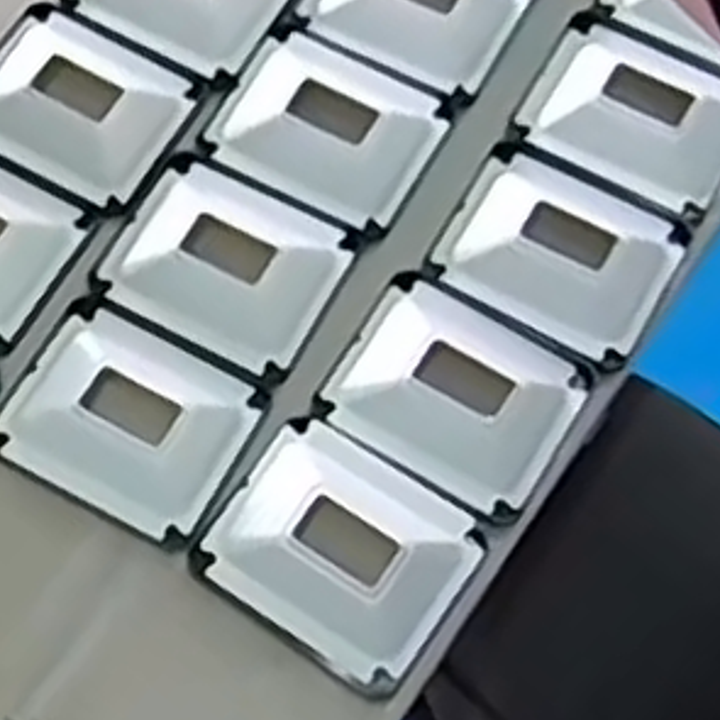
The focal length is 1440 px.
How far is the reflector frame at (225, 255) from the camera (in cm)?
50.9
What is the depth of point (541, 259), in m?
0.51
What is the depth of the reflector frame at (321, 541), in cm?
46.4
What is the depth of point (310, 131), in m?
0.52
